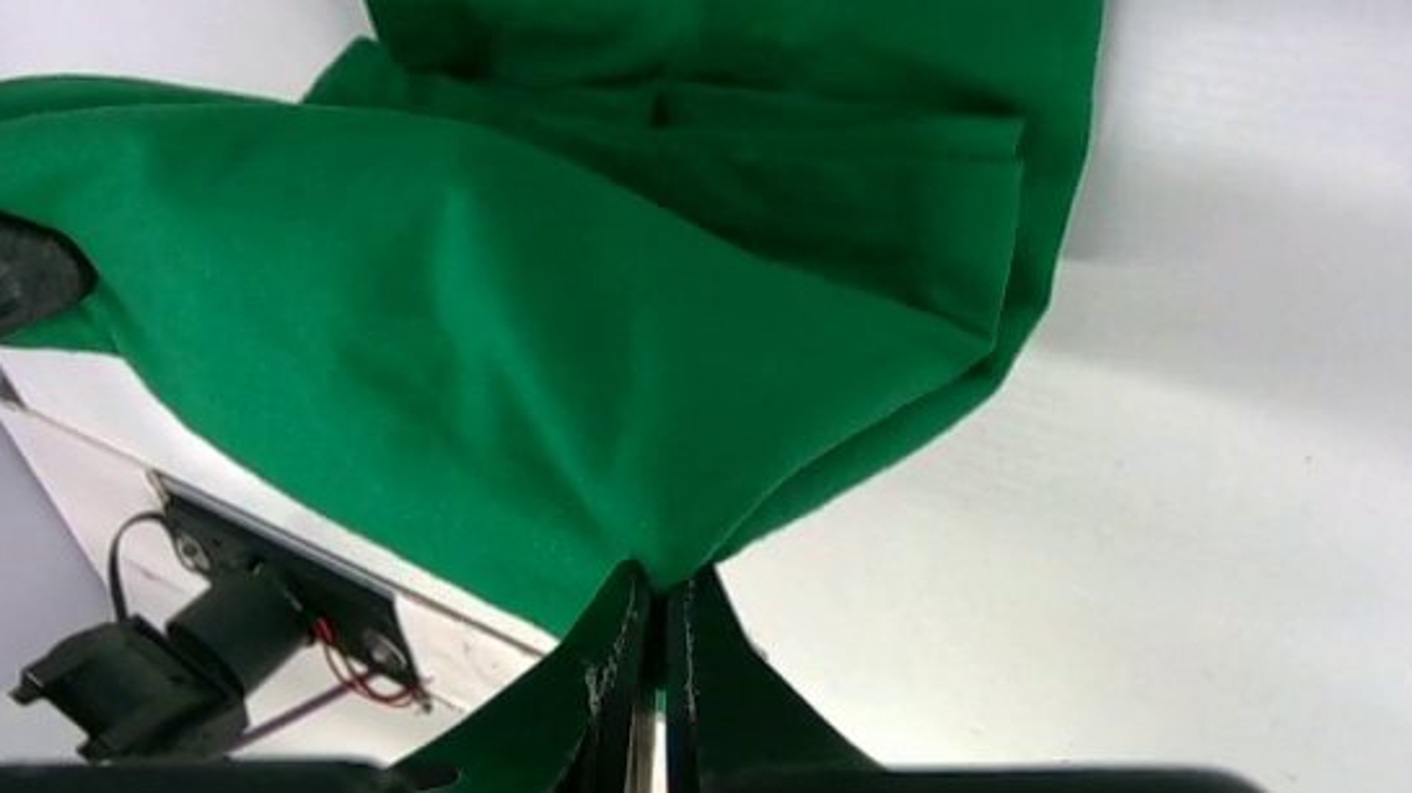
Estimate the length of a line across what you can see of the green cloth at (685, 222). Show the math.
Actual size ≈ 20.2 cm
Edges: (42, 222), (1063, 222)
Apparent size = 1063 - 42 = 1021 px
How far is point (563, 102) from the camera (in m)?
0.27
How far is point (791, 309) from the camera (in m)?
0.18
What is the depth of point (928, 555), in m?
0.31
